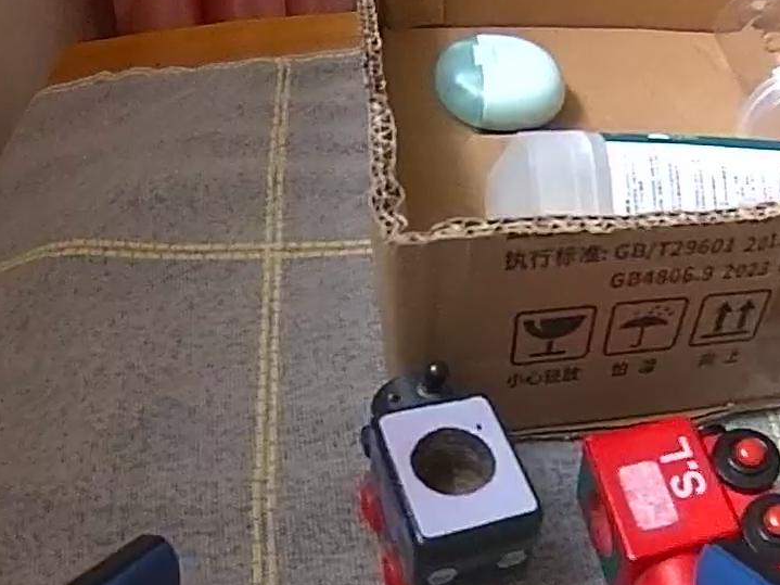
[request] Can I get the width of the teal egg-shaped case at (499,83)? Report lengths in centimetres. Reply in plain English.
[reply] The true width of the teal egg-shaped case at (499,83) is 5.2 cm.
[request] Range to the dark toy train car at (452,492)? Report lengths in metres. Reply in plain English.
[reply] Seen from the camera, the dark toy train car at (452,492) lies at a depth of 0.169 m.
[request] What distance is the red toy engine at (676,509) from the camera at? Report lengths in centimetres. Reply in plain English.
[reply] From where the picture was taken, the red toy engine at (676,509) is about 18.4 cm away.
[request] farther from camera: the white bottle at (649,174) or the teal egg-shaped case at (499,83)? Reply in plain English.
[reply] Between the teal egg-shaped case at (499,83) and the white bottle at (649,174), the one that lies farther from the camera is the teal egg-shaped case.
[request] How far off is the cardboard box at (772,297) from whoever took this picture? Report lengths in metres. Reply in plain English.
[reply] The cardboard box at (772,297) sits 0.198 m from the camera.
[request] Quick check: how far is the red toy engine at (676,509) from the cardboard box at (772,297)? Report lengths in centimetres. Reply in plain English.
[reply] In the real scene, the red toy engine at (676,509) and the cardboard box at (772,297) are separated by 6.1 cm, point to point.
